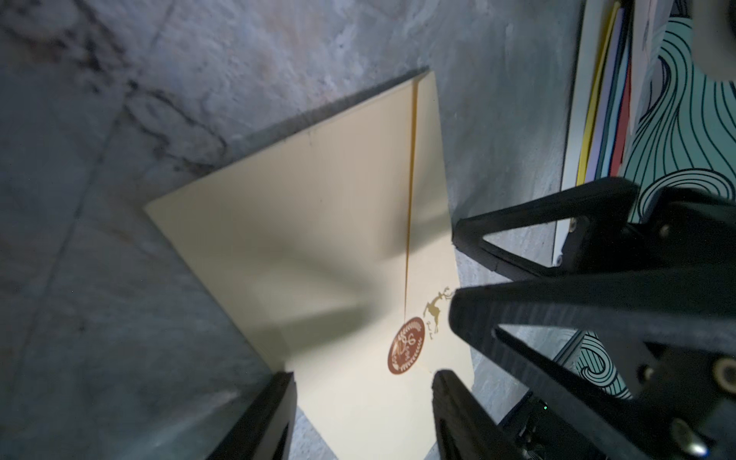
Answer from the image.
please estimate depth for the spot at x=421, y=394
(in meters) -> It's 0.165 m away.
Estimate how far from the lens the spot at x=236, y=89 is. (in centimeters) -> Its depth is about 6.8 cm.
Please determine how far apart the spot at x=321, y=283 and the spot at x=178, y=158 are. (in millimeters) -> Straight line: 58 mm.
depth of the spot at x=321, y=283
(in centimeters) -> Roughly 9.9 cm from the viewpoint.
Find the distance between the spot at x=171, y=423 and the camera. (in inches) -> 3.0 in or so.
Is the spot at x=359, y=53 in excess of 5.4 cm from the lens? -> yes
